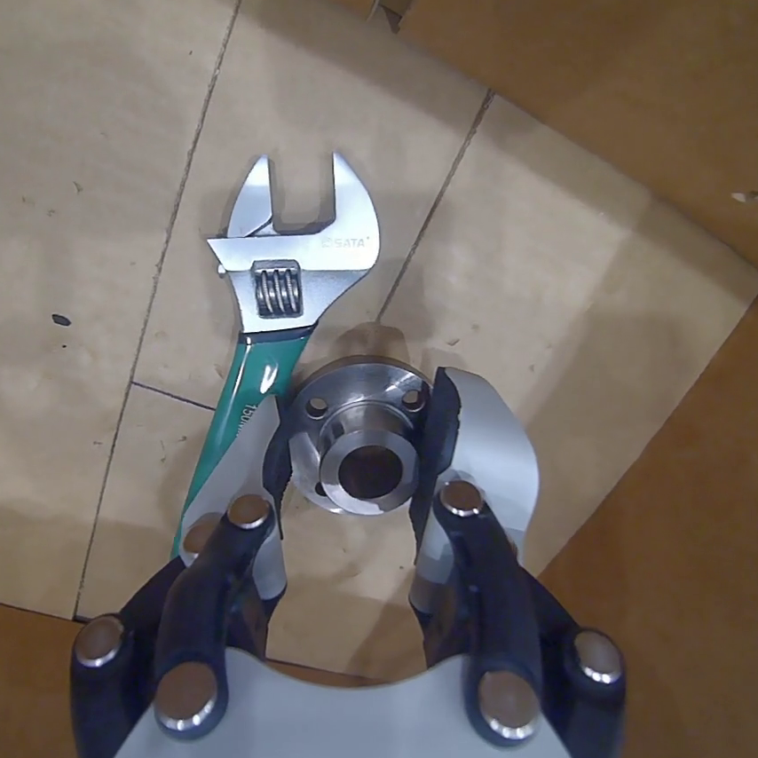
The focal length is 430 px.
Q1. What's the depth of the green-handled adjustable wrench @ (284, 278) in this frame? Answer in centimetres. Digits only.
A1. 11.2

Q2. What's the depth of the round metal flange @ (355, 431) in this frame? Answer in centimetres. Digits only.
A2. 10.9

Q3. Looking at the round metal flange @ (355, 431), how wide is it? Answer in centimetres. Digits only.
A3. 3.4

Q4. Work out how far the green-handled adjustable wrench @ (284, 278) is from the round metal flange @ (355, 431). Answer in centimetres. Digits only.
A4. 4.5

